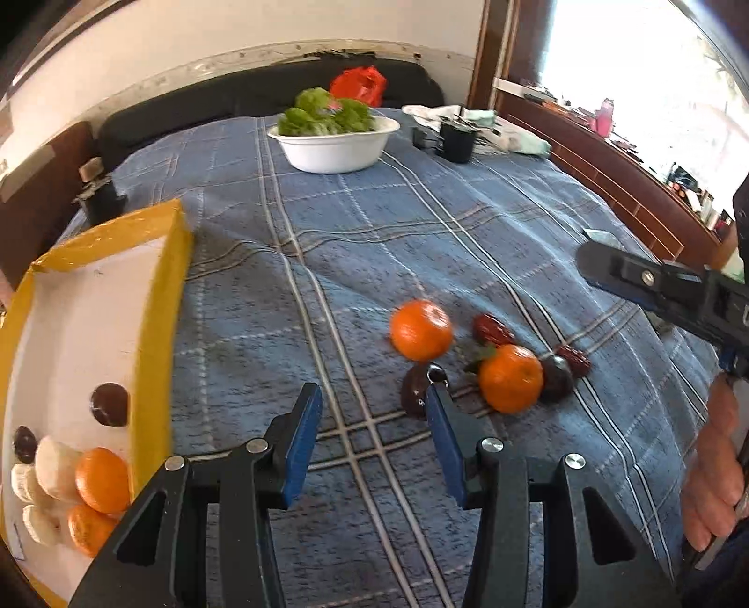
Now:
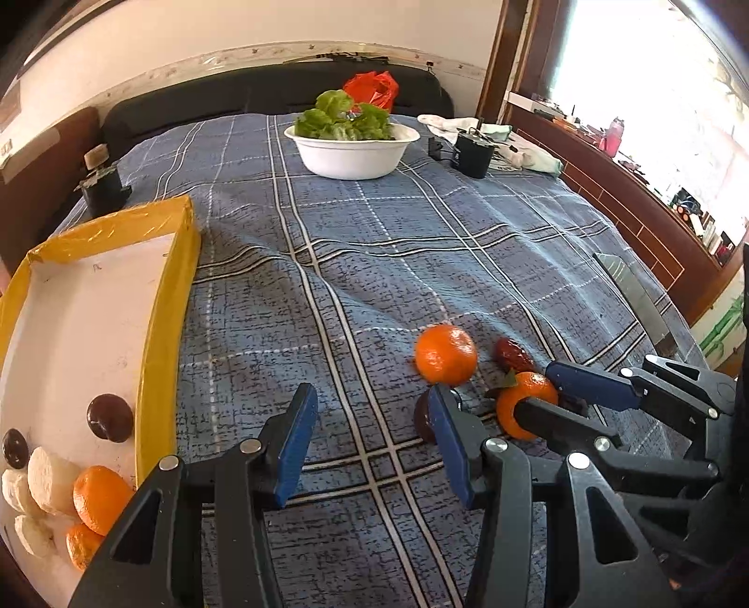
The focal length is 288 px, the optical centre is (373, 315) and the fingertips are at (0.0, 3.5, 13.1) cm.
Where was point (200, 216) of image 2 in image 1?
[191, 217]
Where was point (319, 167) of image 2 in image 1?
[301, 163]
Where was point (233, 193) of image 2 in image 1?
[223, 194]
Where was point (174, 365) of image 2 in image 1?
[168, 354]
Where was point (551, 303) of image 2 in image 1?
[536, 279]
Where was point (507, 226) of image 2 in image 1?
[491, 207]
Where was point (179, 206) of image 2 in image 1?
[171, 210]
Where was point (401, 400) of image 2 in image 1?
[379, 375]
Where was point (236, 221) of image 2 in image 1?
[225, 220]
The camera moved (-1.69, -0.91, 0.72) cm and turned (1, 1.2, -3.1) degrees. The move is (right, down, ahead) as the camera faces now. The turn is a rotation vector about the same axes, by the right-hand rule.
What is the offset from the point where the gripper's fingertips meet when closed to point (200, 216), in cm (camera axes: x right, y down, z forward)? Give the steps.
Match in image 1: (191, 217)
Lens distortion: too large to triangulate
Estimated depth ≈ 22.1 cm
Right of the camera ≈ -16.1 cm
Down from the camera ≈ -9.2 cm
From the fingertips = (right, down, depth) − fingertips = (-16.1, -9.2, 22.1) − (0.0, 3.5, 13.1) = (-16.1, -12.7, 9.0) cm
Between the fingers? no
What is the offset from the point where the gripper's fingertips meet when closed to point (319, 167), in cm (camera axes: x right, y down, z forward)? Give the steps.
Match in image 1: (301, 163)
Lens distortion: too large to triangulate
Estimated depth ≈ 27.1 cm
Right of the camera ≈ -5.6 cm
Down from the camera ≈ -15.6 cm
From the fingertips = (right, down, depth) − fingertips = (-5.6, -15.6, 27.1) − (0.0, 3.5, 13.1) = (-5.6, -19.1, 14.0) cm
Between the fingers? no
